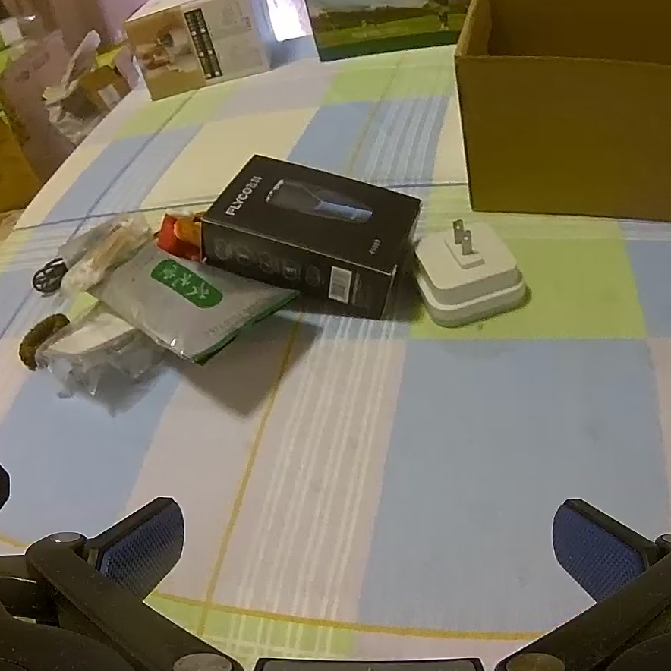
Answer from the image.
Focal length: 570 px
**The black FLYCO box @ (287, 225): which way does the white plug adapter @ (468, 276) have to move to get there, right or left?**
left

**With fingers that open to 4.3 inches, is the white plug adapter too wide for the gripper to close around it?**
nope

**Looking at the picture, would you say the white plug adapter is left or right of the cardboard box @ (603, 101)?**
left

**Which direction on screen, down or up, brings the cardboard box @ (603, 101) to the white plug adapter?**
down

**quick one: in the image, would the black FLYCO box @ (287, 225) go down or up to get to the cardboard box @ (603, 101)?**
up

